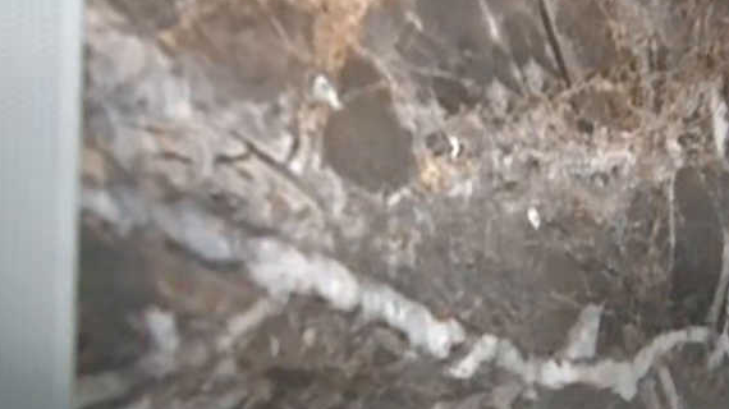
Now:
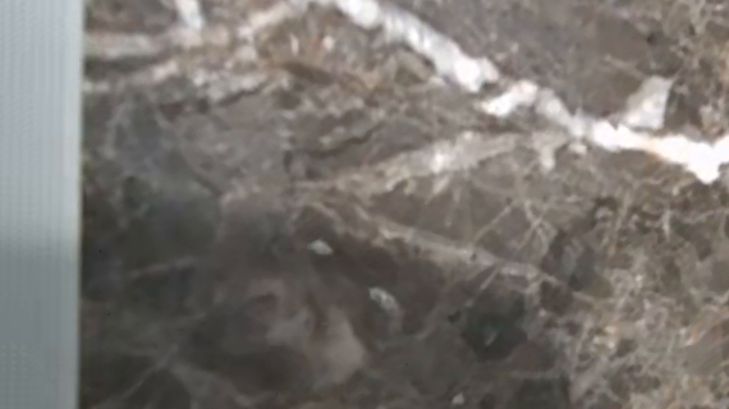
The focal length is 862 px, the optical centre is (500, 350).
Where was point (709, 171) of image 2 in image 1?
[629, 389]
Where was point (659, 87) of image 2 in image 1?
[592, 314]
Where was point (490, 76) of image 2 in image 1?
[457, 337]
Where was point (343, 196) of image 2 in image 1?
out of view
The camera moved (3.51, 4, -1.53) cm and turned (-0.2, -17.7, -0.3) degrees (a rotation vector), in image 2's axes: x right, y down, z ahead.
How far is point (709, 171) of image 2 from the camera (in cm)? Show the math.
Same point in image 1: (629, 389)
Lens distortion: small, but non-square pixels can throw off triangulation
Depth ≈ 17.1 cm
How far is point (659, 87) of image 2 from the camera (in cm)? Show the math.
Same point in image 1: (592, 314)
Lens distortion: small, but non-square pixels can throw off triangulation
Depth ≈ 16.3 cm
